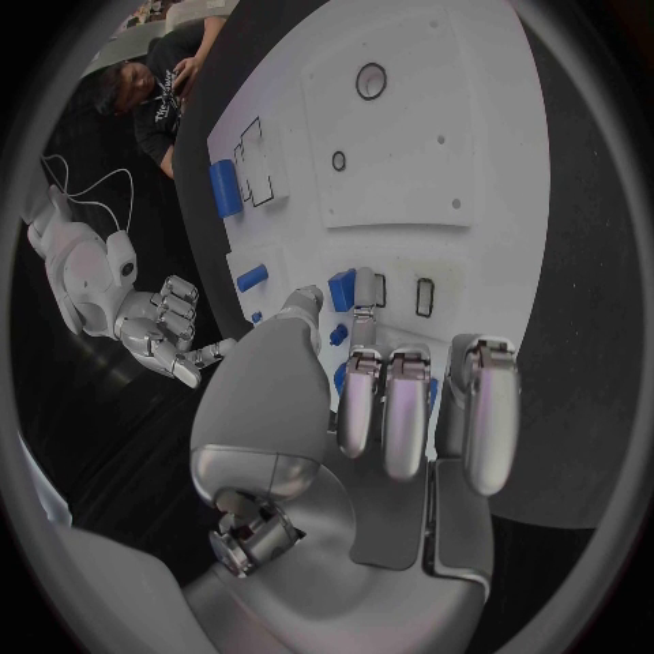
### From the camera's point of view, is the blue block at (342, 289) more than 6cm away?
yes

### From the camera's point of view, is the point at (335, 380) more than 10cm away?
yes

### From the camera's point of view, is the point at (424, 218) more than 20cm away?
no

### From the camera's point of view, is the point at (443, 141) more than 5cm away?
yes

